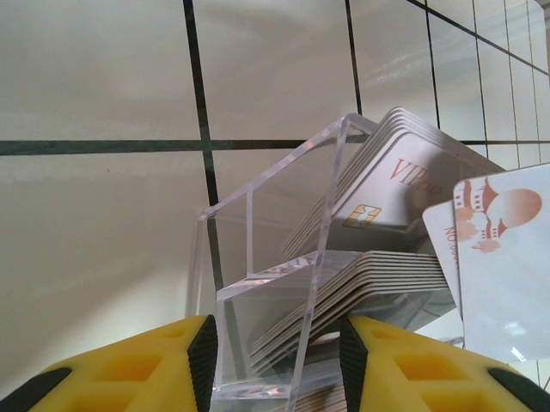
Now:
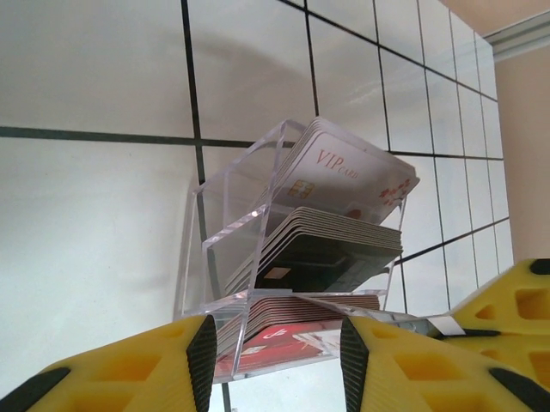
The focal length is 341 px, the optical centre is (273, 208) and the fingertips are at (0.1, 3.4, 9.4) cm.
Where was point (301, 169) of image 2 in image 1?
[366, 189]
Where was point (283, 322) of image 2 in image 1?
out of view
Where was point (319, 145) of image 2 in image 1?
[397, 153]
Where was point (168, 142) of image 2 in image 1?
[164, 149]
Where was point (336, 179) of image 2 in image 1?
[412, 199]
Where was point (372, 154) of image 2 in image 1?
[466, 160]
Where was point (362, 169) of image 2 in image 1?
[449, 181]
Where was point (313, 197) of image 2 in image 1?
[376, 226]
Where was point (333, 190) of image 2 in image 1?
[406, 213]
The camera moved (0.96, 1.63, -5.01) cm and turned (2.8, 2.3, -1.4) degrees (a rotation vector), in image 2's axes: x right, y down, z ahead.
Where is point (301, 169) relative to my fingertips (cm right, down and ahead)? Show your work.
Same point in image 1: (366, 189)
Lens distortion: small
With the camera's turn undone = (366, 189) rotated by (-2.8, -2.3, 1.4) degrees = (352, 208)
Shift in x = 352 − 301 = 51 px
Pixels from centre = 352 − 273 = 79 px
Depth = (focal length × move right − pixels from centre × move ahead) ÷ shift = (341 × 0.96 − 79 × (-5.01)) ÷ 51 = (327.36 − (-395.79)) ÷ 51 = 723.15 ÷ 51 = 14.2 cm
Right of the camera = (x − centre x) × depth ÷ focal length = (301 − 273) × 14.2 ÷ 341 = 1.2 cm
Down from the camera = (y − centre y) × depth ÷ focal length = (169 − 208) × 14.2 ÷ 341 = -1.6 cm
Offset = (right, down, depth) − fingertips = (1.2, -1.6, 14.2) − (0.1, 3.4, 9.4) = (1.1, -5.0, 4.8) cm
Would closing now pinch that exact spot? no
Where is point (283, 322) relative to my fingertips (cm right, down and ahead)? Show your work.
Same point in image 1: out of view, so can't triangulate
Estimated depth ≈ 13.3 cm
Right of the camera = (x − centre x) × depth ÷ focal length = (283 − 273) × 13.3 ÷ 341 = 0.4 cm
Down from the camera = (y − centre y) × depth ÷ focal length = (322 − 208) × 13.3 ÷ 341 = 4.4 cm
Offset = (right, down, depth) − fingertips = (0.4, 4.4, 13.3) − (0.1, 3.4, 9.4) = (0.3, 1.0, 3.9) cm
Would closing now pinch that exact spot? no
